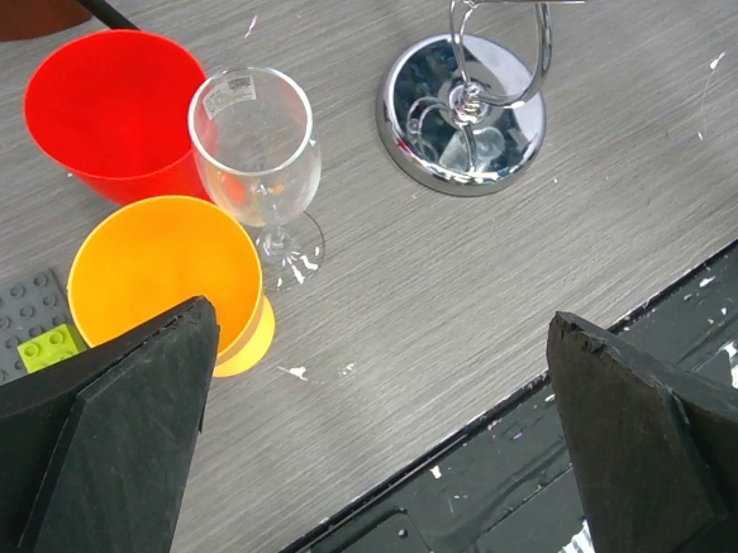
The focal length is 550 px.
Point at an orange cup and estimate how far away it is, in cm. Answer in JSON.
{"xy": [168, 252], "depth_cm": 28.9}
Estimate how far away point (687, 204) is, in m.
0.492
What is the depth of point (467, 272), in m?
0.443
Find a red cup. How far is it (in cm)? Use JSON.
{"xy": [109, 90], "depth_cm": 29.9}
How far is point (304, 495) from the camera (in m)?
0.385
